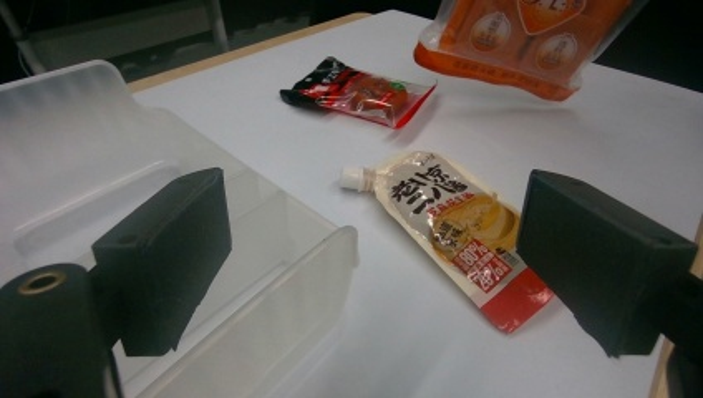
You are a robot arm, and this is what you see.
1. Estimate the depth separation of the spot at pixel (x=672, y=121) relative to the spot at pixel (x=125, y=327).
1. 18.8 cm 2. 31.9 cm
2
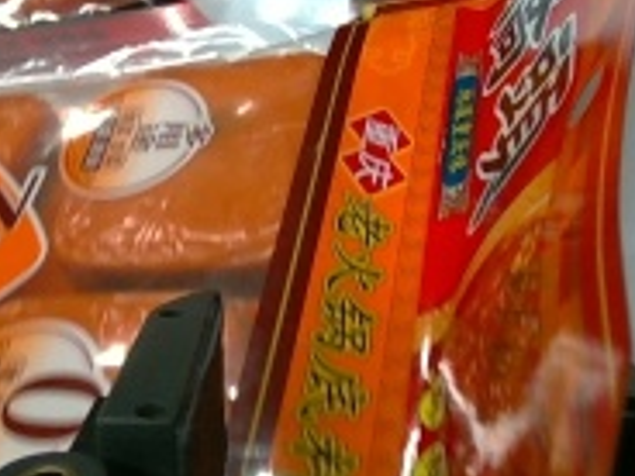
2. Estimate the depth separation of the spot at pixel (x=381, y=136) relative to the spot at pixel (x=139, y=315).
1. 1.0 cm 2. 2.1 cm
2
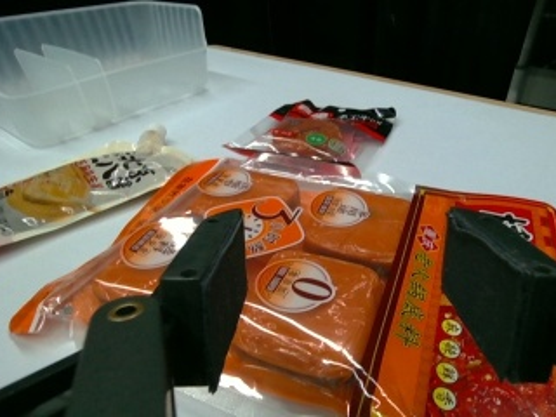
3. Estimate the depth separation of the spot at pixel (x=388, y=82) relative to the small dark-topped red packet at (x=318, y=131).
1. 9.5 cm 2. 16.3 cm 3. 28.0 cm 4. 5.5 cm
2
